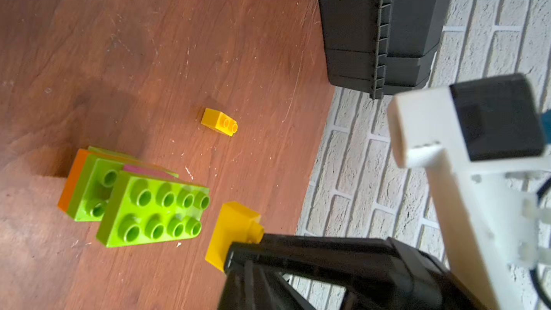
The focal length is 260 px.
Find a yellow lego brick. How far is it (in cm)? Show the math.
Location: (217, 120)
Endpoints: (203, 114), (237, 129)
Apparent size = √((237 - 203)² + (129 - 114)²) = 37 px
Actual size ≈ 3.7 cm
Depth = focal length × actual size / apparent size = 260 × 3.7 / 37 = 26.0 cm
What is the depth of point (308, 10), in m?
0.409
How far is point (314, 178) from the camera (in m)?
0.696
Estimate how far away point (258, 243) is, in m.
0.133
